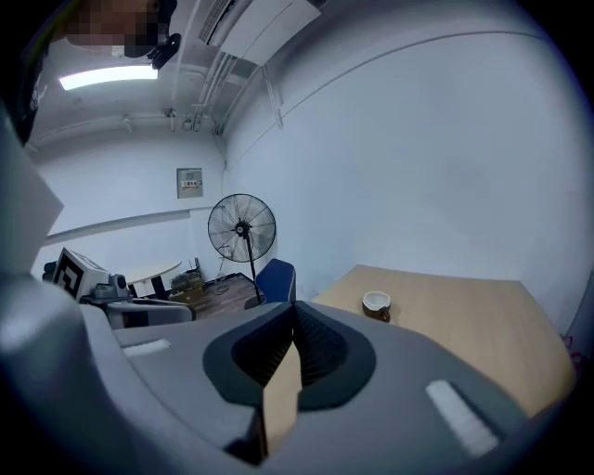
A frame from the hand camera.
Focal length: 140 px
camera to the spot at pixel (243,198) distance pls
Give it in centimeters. about 160.3 centimeters
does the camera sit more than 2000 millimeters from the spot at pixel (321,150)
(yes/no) no
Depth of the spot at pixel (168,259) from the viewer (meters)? about 2.108 meters
